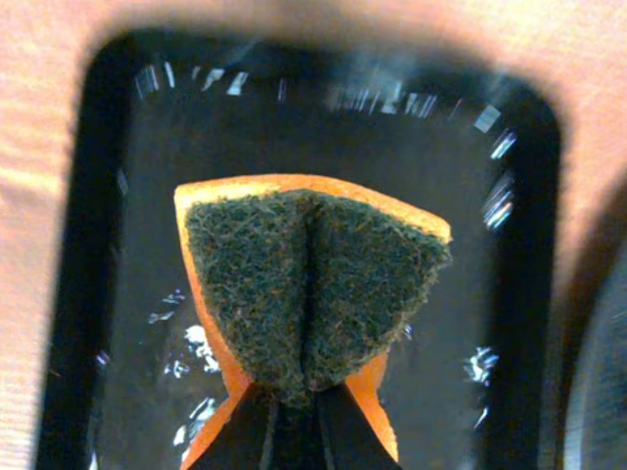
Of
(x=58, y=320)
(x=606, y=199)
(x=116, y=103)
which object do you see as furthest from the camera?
(x=606, y=199)

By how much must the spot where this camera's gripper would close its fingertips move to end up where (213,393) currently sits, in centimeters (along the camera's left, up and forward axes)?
(4.0, -3.6, 9.0)

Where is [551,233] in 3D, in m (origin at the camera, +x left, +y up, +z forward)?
(-0.096, 0.001, 0.173)

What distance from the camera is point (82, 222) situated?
0.509 ft

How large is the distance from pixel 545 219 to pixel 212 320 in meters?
0.152

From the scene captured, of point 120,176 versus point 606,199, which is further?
point 606,199

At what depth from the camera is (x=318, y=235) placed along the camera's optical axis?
0.256 ft

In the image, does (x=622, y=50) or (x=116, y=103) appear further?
(x=622, y=50)

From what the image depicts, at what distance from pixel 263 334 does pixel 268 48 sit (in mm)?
129

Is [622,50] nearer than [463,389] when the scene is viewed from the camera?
No

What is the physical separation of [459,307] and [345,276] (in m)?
0.141

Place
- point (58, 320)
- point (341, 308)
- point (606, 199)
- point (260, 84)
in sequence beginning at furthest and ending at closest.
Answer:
1. point (606, 199)
2. point (260, 84)
3. point (58, 320)
4. point (341, 308)

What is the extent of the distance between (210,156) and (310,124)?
47mm

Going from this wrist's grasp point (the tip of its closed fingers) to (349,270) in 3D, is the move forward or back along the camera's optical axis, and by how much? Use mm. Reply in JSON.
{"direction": "back", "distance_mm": 18}

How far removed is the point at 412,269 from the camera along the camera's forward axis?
7.6 cm

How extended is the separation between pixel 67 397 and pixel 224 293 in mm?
123

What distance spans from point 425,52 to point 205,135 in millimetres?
114

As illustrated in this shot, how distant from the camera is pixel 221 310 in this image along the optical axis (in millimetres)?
76

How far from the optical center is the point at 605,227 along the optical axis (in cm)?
21.7

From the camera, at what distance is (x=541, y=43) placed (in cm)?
21.7

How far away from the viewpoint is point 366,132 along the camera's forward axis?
198 millimetres

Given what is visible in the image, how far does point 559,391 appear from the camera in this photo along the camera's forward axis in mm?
201

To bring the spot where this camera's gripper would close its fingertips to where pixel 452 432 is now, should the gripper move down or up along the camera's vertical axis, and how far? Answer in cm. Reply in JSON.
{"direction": "down", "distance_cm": 5.8}

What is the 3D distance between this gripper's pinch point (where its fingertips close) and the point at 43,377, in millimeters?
100

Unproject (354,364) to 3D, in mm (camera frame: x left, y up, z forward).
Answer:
(-7, -24, 78)

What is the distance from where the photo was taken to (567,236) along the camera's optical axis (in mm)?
214

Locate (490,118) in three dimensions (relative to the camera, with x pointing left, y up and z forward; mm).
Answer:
(-81, 54, 196)
